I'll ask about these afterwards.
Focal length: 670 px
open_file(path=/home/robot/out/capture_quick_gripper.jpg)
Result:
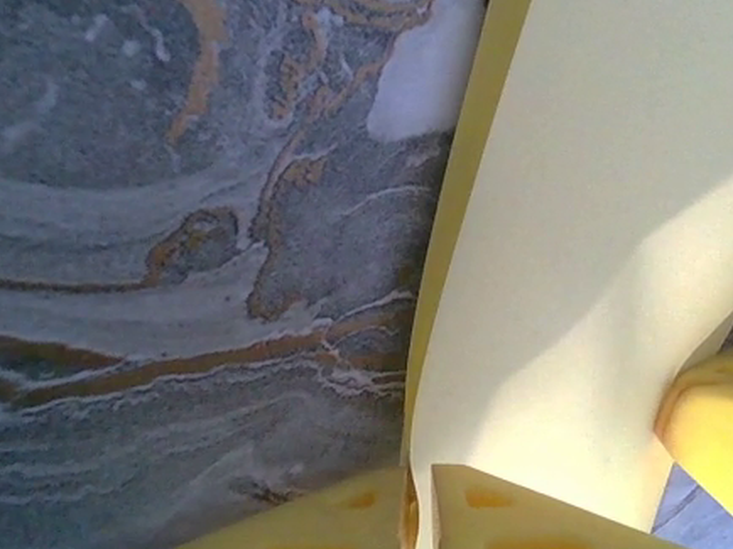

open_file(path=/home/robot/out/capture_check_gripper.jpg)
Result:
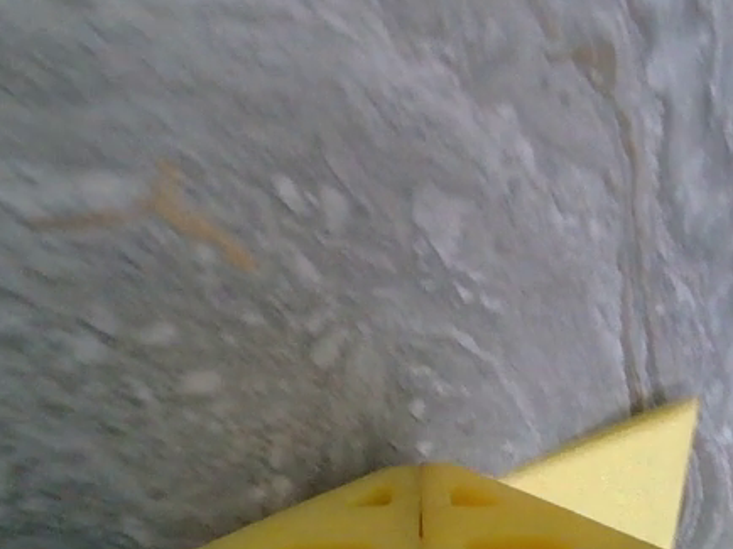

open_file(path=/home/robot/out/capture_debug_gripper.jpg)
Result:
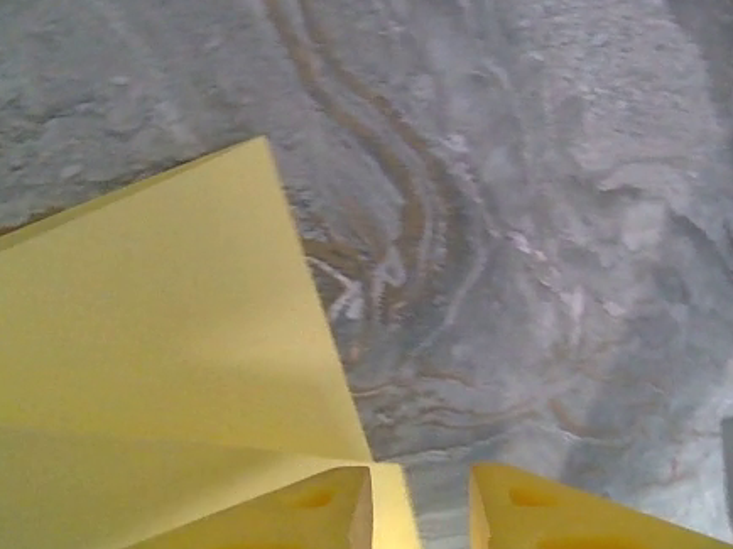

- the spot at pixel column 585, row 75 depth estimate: 16.8 cm
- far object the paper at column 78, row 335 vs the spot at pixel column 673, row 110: The spot at pixel column 673, row 110
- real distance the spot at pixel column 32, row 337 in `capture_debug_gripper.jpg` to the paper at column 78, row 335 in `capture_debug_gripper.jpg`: 0.6 cm
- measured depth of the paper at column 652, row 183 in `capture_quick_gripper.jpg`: 10.7 cm
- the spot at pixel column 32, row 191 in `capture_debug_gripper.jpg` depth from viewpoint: 9.8 cm
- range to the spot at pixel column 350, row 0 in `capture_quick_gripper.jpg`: 6.5 cm
